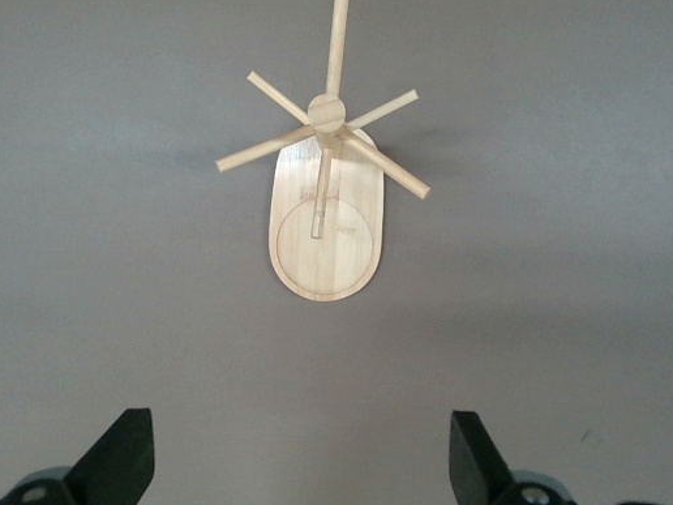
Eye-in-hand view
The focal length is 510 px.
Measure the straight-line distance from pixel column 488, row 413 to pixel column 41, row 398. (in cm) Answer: 58.5
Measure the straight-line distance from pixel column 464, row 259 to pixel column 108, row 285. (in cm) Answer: 44.9
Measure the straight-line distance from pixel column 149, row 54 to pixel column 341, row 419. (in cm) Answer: 51.3
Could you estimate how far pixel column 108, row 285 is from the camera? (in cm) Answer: 63.5
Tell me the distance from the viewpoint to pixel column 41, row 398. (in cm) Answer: 65.4
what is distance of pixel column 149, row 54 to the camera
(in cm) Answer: 59.7
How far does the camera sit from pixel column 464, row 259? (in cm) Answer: 63.2
